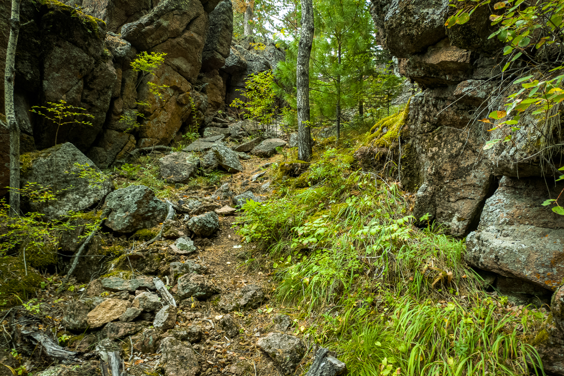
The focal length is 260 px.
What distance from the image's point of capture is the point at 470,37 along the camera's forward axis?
120 inches

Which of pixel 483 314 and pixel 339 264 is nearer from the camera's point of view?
pixel 483 314

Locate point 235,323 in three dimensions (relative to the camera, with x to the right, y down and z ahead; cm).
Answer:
(-56, 162, 315)

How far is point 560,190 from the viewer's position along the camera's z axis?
2.45 m

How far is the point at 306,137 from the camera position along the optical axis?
7000mm

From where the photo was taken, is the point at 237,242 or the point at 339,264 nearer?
the point at 339,264

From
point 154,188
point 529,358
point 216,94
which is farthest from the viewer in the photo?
point 216,94

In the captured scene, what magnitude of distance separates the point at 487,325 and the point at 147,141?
9145 millimetres

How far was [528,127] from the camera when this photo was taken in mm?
2453

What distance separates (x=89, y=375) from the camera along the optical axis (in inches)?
89.7

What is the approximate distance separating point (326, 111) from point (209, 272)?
211 inches

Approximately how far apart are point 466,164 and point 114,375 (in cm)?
445

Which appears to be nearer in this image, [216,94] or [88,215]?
[88,215]

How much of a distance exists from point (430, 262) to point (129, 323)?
340 centimetres

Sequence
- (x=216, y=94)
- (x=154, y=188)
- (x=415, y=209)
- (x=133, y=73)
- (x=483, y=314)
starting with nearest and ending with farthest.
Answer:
(x=483, y=314)
(x=415, y=209)
(x=154, y=188)
(x=133, y=73)
(x=216, y=94)

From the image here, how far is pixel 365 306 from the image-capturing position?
2859mm

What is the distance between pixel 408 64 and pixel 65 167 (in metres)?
6.30

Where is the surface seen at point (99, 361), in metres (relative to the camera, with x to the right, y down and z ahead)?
(-1.70, 1.62, 2.46)

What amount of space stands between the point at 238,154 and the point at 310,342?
7.16 metres

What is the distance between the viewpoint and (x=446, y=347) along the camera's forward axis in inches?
91.7

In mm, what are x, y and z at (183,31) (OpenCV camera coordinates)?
(-3344, -5298, 8938)

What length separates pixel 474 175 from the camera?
10.8 feet

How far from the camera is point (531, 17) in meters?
1.78
